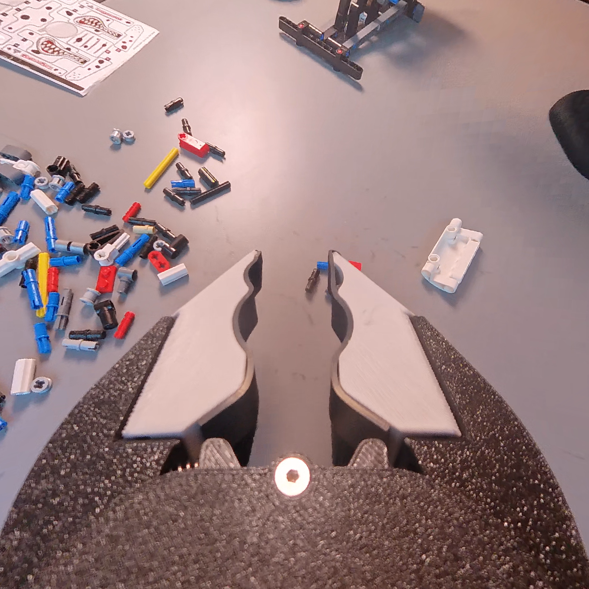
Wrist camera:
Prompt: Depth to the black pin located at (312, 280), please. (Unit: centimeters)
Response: 18.9cm

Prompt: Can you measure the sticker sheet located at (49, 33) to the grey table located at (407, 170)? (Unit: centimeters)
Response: 31.9cm

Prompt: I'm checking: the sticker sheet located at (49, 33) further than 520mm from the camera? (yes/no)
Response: no

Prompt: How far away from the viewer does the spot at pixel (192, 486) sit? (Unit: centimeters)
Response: 5.2cm

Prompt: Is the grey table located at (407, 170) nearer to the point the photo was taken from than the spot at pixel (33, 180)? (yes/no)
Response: no

